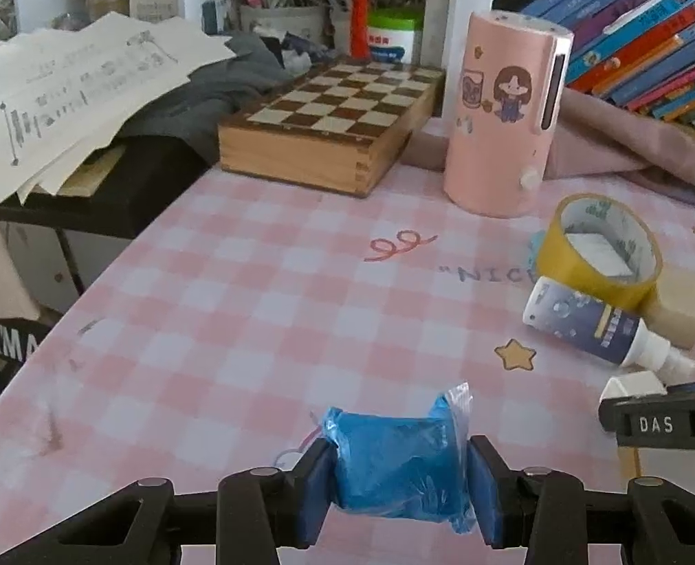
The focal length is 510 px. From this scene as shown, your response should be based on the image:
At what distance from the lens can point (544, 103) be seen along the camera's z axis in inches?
13.73

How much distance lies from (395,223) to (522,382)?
17.5 cm

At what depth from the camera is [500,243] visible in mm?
388

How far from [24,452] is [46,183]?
0.935 feet

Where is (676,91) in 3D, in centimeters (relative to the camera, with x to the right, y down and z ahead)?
(41.9, -26.2, 53.9)

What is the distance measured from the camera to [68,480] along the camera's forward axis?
22.6cm

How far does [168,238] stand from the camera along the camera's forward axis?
1.270ft

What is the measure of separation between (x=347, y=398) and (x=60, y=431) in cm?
16.6

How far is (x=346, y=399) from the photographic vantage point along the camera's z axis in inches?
10.71

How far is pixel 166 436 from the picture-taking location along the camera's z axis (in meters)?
0.25

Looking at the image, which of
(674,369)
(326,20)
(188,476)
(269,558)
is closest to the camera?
(269,558)

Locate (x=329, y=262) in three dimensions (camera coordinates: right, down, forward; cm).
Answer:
(-1.3, -1.4, 36.4)

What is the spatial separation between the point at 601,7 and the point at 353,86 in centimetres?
33.0

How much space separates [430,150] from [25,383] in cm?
40.4

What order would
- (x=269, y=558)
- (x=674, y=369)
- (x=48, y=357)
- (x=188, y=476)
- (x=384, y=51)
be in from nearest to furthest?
1. (x=269, y=558)
2. (x=188, y=476)
3. (x=674, y=369)
4. (x=48, y=357)
5. (x=384, y=51)

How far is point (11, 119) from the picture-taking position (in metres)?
0.50

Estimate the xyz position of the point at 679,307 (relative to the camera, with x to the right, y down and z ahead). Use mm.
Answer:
(222, 13, 294)

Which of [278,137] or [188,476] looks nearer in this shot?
[188,476]

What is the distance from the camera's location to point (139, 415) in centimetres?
26.0

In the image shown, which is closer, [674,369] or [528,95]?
[674,369]

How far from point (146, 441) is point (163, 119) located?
0.33m

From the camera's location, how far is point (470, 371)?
28.8 centimetres

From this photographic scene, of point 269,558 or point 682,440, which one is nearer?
point 269,558
